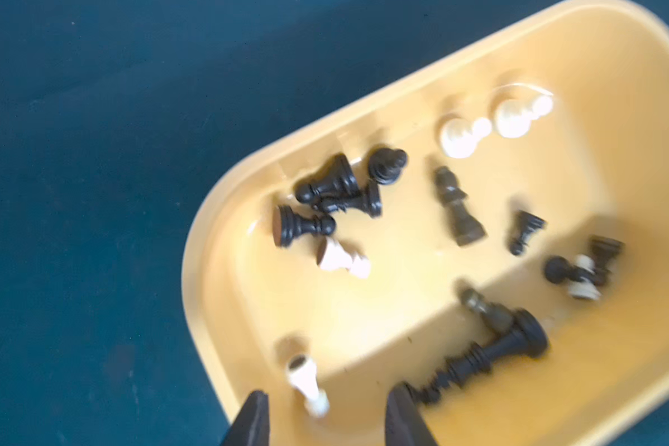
how far left-right is the shallow yellow-orange plastic tub at (623, 167) relative to the hand 6.5 inches right.
nearest to the jaws — the toppled cream-white pawn at (333, 258) or the small cream-white plastic pawn at (459, 132)? The toppled cream-white pawn.
After going 3 inches forward, am I still short of the shallow yellow-orange plastic tub at (623, 167)? Yep.
In the gripper's frame of reference, is the shallow yellow-orange plastic tub at (623, 167) up or down from the jaws' axis, and how much? 0.5 inches up.
